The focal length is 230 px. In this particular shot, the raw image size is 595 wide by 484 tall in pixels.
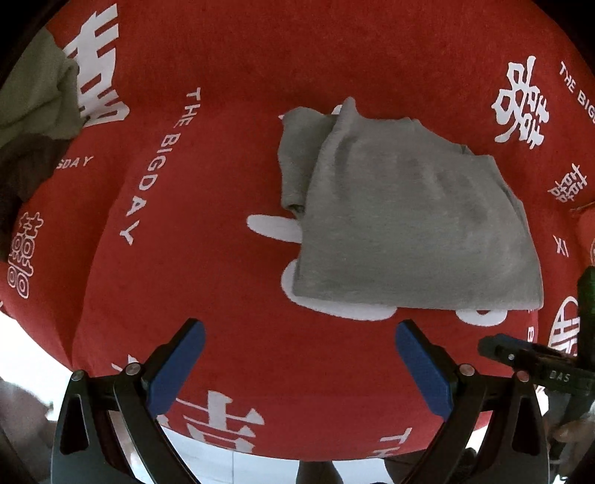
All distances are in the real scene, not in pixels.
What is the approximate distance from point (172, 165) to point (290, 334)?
278mm

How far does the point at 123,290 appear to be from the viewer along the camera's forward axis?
0.727 feet

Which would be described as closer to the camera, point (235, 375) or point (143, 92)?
point (235, 375)

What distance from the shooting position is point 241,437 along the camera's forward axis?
0.193 m

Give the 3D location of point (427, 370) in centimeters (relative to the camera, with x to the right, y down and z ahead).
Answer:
(5.1, 4.6, 7.2)

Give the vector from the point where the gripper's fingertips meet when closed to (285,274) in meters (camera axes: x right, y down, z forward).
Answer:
(-0.013, -0.014, 0.098)

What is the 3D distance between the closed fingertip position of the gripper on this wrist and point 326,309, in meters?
0.096

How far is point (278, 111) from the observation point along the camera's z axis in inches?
12.50

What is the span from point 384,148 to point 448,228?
0.481 feet

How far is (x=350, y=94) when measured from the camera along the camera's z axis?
290 mm

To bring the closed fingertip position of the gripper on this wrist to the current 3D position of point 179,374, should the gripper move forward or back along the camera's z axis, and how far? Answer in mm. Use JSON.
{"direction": "back", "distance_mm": 53}

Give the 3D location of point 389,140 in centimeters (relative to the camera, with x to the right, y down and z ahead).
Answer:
(13.2, -16.3, 28.8)

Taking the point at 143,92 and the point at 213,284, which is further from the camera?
the point at 143,92

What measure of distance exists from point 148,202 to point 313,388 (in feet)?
0.988

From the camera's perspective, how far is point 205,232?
0.242 metres

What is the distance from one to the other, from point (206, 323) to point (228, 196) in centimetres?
14.5

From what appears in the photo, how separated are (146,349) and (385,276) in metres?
0.275

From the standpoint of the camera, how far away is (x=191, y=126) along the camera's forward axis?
310 millimetres

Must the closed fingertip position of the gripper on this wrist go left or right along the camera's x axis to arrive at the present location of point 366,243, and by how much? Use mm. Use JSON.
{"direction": "right", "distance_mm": 67}

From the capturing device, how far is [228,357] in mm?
207

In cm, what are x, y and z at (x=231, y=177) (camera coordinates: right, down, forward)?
(-8.4, -9.5, 26.8)

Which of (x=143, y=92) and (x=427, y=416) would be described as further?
(x=143, y=92)

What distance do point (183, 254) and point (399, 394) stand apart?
27.9cm

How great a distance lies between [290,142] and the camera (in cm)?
26.4

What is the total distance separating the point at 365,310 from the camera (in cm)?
21.9
